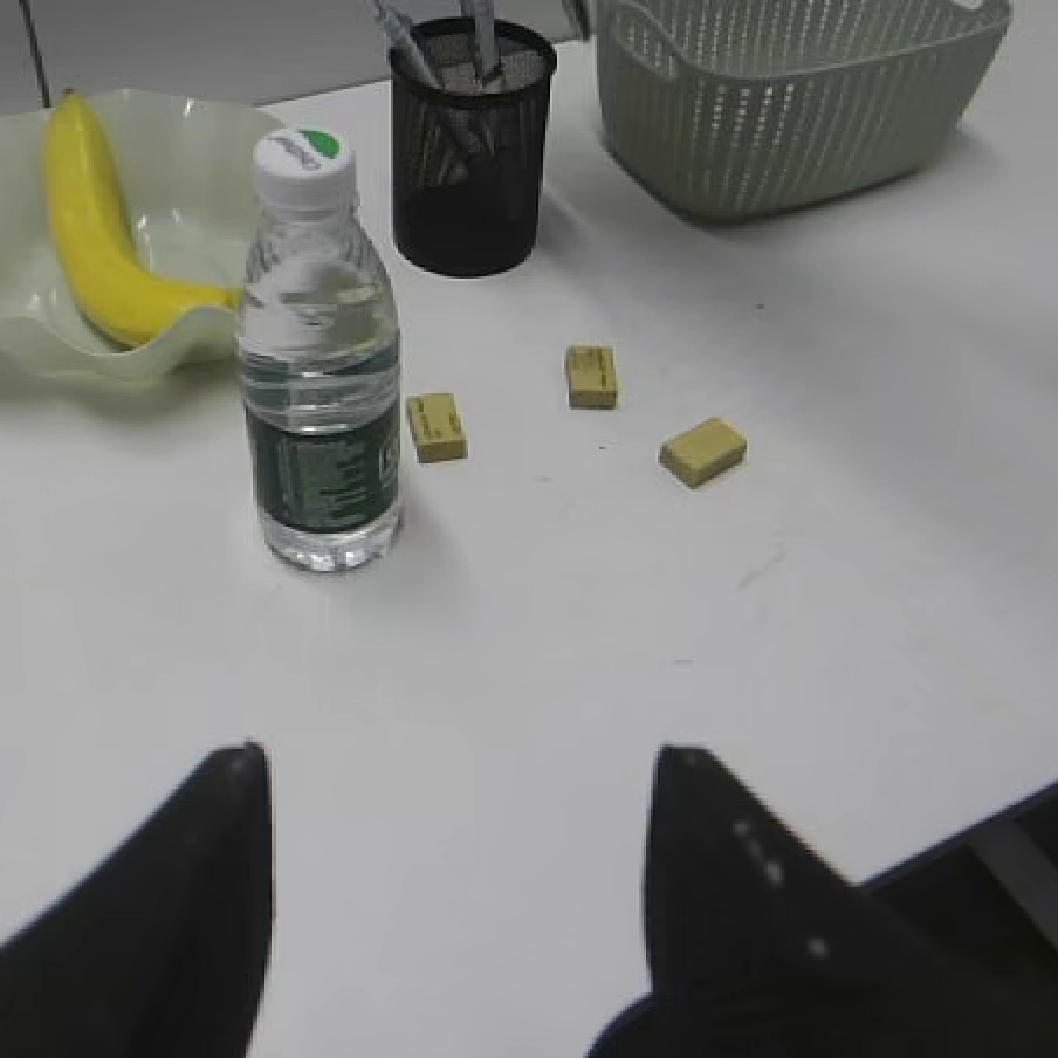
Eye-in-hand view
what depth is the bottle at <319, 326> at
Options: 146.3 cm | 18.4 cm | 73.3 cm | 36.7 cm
36.7 cm
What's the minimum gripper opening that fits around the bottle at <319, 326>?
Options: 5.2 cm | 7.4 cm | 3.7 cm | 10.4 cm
5.2 cm
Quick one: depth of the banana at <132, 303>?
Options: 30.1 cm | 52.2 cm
52.2 cm
